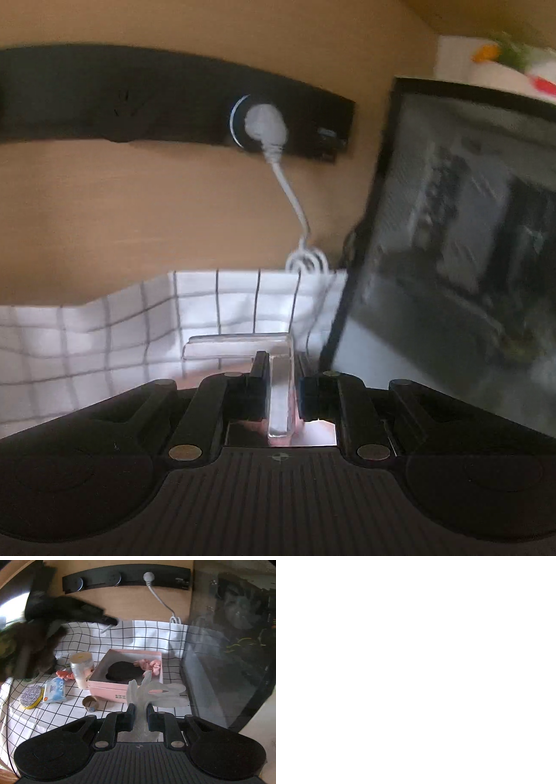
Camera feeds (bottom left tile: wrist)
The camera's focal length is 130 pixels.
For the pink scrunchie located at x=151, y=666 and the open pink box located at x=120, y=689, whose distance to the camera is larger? It would be the pink scrunchie.
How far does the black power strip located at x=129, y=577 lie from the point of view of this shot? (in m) It's roughly 0.328 metres from the lens.
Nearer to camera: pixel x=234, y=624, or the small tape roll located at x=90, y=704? Pixel x=234, y=624, it seems.
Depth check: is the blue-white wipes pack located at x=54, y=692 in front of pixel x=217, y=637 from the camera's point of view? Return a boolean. False
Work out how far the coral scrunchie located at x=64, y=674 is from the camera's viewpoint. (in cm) Around 40.1 centimetres.
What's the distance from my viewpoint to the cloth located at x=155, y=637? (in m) I'd say 0.456 metres.
